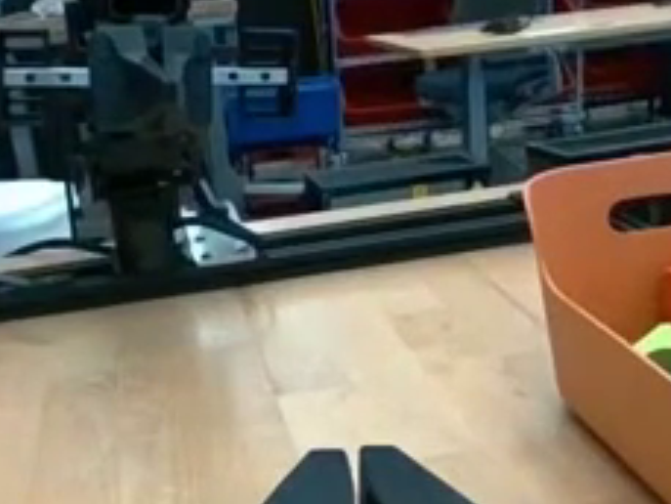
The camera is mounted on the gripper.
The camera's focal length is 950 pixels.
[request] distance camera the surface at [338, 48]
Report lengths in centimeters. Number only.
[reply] 409
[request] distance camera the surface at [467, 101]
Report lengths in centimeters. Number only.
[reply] 349
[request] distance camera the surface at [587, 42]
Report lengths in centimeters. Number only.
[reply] 330
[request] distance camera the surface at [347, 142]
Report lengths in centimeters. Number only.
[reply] 422
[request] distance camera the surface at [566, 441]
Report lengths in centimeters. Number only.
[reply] 49
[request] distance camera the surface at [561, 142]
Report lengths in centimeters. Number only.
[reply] 268
